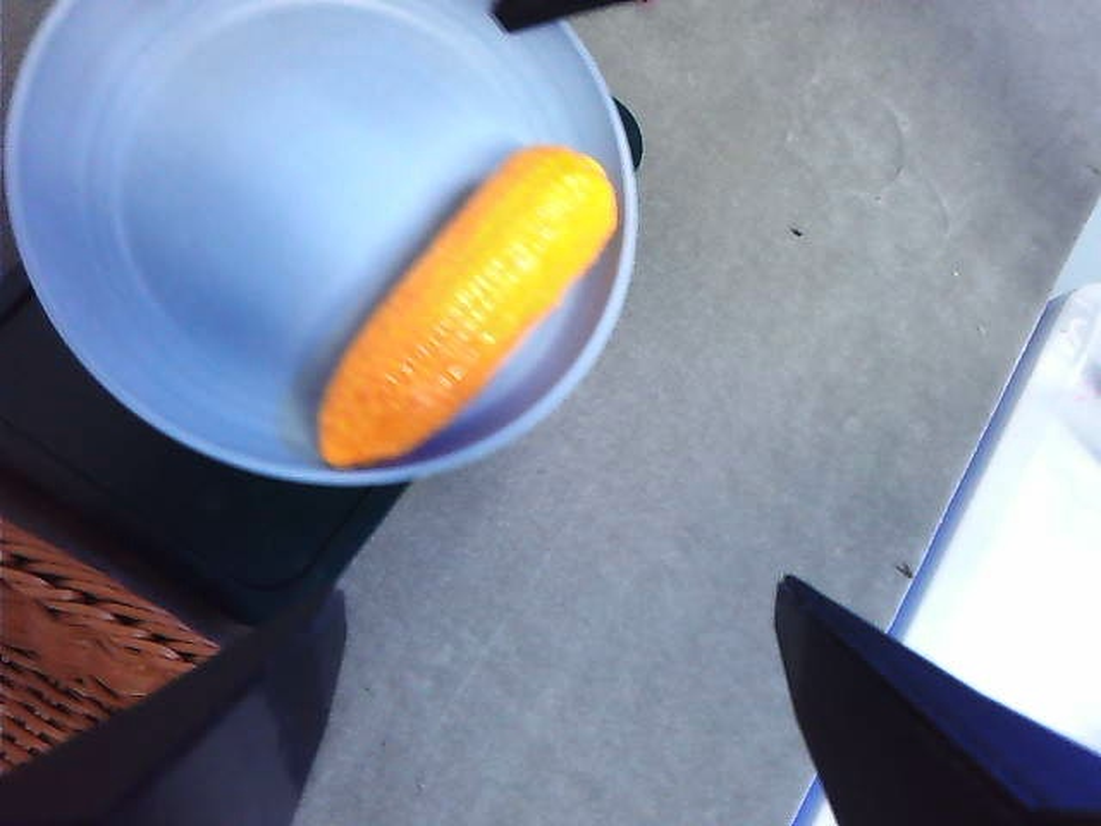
[request] What's the corn's width?
A. 19.3 cm
B. 9.3 cm
C. 40.1 cm
D. 4.5 cm
[reply] D
[request] What is the longest dimension of the corn?
A. 23.8 cm
B. 8.0 cm
C. 13.8 cm
[reply] C
